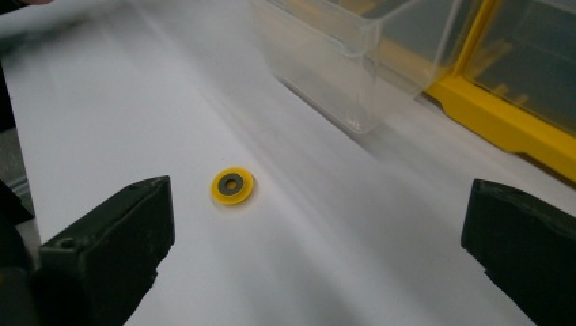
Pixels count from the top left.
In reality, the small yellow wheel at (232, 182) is 1.1 in wide.
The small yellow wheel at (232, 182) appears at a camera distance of 8.2 in.
